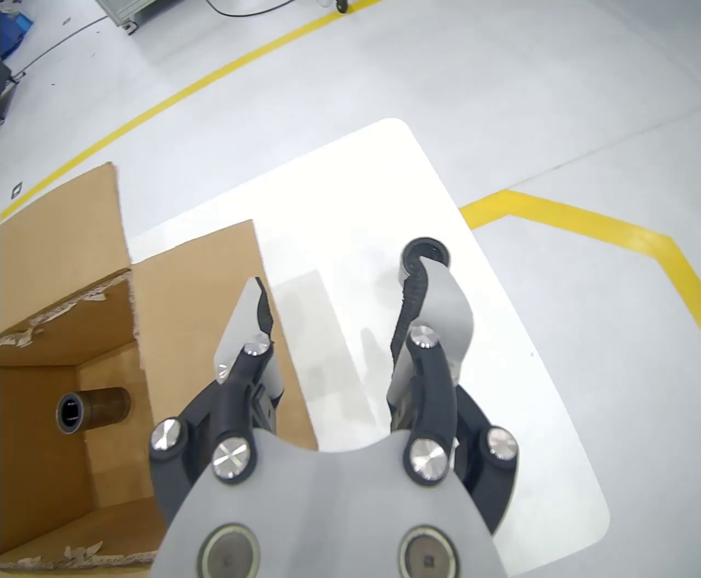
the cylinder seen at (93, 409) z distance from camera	0.31 m
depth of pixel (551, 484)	0.25 m
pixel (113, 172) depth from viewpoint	0.25 m
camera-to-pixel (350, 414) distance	0.31 m
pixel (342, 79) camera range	1.28 m
